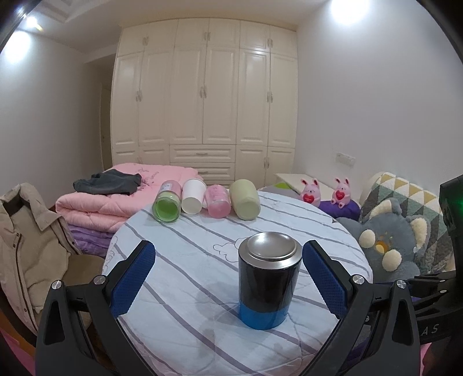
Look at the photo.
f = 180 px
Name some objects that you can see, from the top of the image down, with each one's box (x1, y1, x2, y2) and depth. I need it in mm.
white wardrobe: [111, 18, 297, 188]; 1874 mm
pink quilt: [56, 163, 201, 233]; 824 mm
dark gray clothing: [73, 169, 142, 195]; 959 mm
pink bunny toy: [331, 178, 351, 209]; 834 mm
white cup: [181, 178, 207, 214]; 453 mm
pink bunny toy: [300, 179, 321, 207]; 786 mm
pale green cup: [229, 179, 260, 220]; 412 mm
green plastic jar: [152, 180, 181, 223]; 397 mm
pink plastic jar: [205, 185, 231, 219]; 419 mm
black and blue canister: [238, 232, 302, 330]; 141 mm

